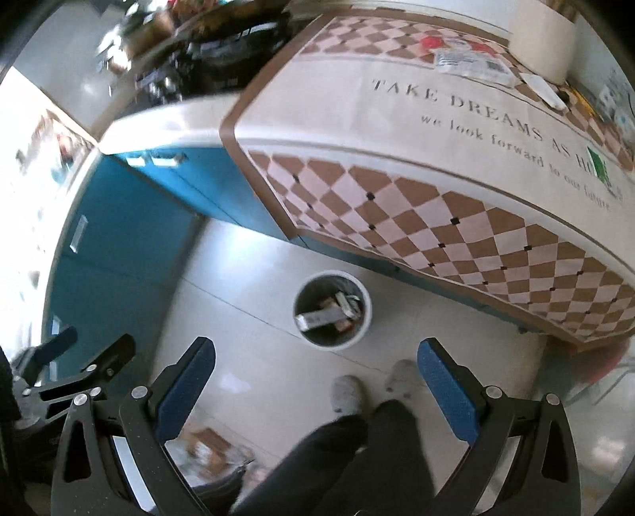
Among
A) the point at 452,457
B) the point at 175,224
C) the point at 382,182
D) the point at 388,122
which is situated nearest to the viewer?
the point at 388,122

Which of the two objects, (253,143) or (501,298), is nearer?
(253,143)

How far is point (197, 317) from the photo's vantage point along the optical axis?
1.166 meters

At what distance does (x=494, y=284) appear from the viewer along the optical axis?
38.0 centimetres

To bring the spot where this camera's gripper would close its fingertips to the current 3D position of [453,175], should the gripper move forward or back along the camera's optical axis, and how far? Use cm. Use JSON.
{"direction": "forward", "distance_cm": 9.1}

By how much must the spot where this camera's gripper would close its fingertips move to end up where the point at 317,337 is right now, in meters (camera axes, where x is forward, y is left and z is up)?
(0.664, 0.000, -0.195)

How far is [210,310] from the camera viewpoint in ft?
3.795

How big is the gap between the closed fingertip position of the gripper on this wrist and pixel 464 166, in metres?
0.233

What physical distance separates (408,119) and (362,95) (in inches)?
3.02

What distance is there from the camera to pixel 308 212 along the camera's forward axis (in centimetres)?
47.8

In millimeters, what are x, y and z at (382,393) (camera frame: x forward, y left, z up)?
(877, -266, -512)

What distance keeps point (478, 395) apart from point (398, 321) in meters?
0.928

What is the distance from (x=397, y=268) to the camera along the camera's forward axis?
73.4cm

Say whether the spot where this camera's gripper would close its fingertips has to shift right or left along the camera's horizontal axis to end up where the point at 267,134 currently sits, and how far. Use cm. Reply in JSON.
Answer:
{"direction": "left", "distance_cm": 6.8}

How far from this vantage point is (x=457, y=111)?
0.757 ft

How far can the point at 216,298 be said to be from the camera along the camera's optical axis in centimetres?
116.1

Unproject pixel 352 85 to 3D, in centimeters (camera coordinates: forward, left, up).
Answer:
(27.7, -5.1, 26.2)

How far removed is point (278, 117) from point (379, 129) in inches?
5.57

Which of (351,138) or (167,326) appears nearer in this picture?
(351,138)

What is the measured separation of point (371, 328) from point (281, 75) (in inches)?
35.44

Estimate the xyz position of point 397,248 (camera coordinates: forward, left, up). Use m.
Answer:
(0.436, -0.150, 0.036)

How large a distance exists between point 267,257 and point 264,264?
0.041 metres

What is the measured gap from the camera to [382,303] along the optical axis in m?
0.966

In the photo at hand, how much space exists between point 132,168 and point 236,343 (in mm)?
924

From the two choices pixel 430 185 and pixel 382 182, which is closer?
pixel 430 185

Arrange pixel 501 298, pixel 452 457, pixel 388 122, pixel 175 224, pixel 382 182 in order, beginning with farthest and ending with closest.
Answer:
pixel 175 224, pixel 452 457, pixel 501 298, pixel 382 182, pixel 388 122

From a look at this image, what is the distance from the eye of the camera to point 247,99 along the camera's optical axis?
31.8 centimetres
